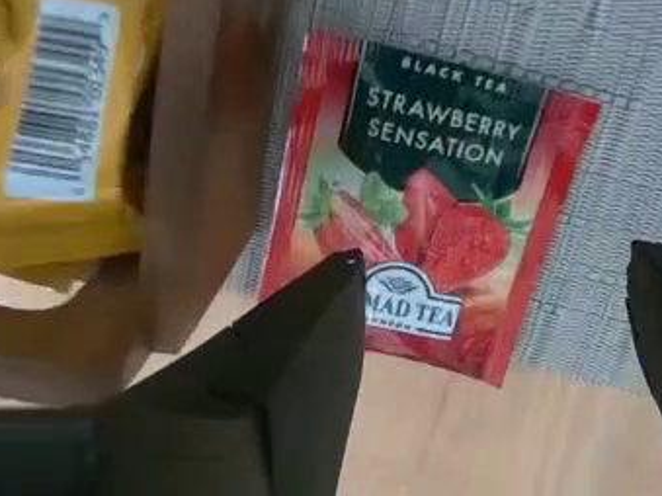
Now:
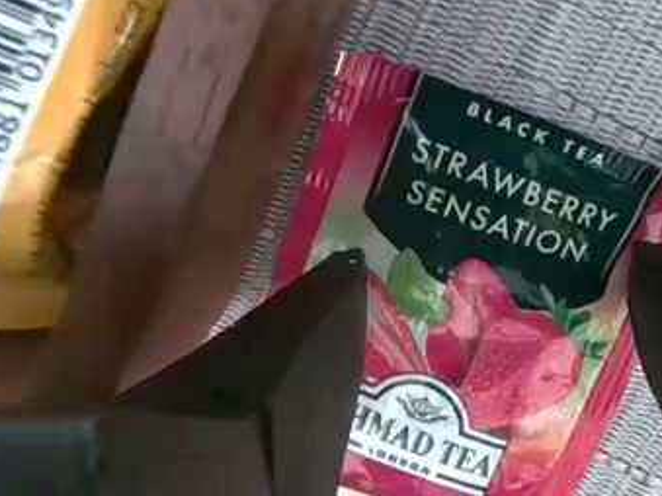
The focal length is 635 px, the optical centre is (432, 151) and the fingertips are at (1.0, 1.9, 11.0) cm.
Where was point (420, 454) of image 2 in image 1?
[402, 316]
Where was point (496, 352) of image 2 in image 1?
[445, 236]
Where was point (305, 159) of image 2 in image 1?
[288, 117]
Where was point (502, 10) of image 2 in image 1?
out of view
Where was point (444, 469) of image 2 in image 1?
[420, 324]
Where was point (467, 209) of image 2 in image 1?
[412, 135]
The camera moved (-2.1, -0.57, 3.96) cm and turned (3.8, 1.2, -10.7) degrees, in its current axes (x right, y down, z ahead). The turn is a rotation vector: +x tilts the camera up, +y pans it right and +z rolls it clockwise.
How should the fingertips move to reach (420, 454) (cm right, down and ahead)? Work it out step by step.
Match in image 1: (402, 316)
Lens distortion: small
With the camera's turn undone = (402, 316) rotated by (-3.8, -1.2, 10.7) degrees = (353, 352)
Disparity in y = 352 - 454 = -102 px
Pixels from centre = 352 - 151 = 201 px
Depth = (focal length * move down - pixels from centre * move ahead) / disparity = (635 * (-0.57) - 201 * 3.96) / (-102) = (-361.95 - 795.96) / (-102) = -1157.91 / (-102) = 11.4 cm
Right of the camera = (x - centre x) * depth / focal length = (420 - 432) * 11.4 / 635 = -0.2 cm
Down from the camera = (y - centre y) * depth / focal length = (454 - 151) * 11.4 / 635 = 5.4 cm
Offset = (right, down, depth) - fingertips = (-0.2, 5.4, 11.4) - (1.0, 1.9, 11.0) = (-1.2, 3.5, 0.4) cm
Would the fingertips close on that exact spot? no
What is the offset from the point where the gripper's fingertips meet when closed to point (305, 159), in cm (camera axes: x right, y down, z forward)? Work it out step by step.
Match in image 1: (288, 117)
Lens distortion: small
With the camera's turn undone = (288, 117) rotated by (-3.8, -1.2, 10.7) degrees = (279, 131)
Disparity in y = 131 - 159 = -28 px
Pixels from centre = 131 - 151 = -20 px
Depth = (focal length * move down - pixels from centre * move ahead) / disparity = (635 * (-0.57) - (-20) * 3.96) / (-28) = (-361.95 - (-79.2)) / (-28) = -282.75 / (-28) = 10.1 cm
Right of the camera = (x - centre x) * depth / focal length = (305 - 432) * 10.1 / 635 = -2.0 cm
Down from the camera = (y - centre y) * depth / focal length = (159 - 151) * 10.1 / 635 = 0.1 cm
Offset = (right, down, depth) - fingertips = (-2.0, 0.1, 10.1) - (1.0, 1.9, 11.0) = (-3.0, -1.8, -0.9) cm
Would the fingertips close on that exact spot? no
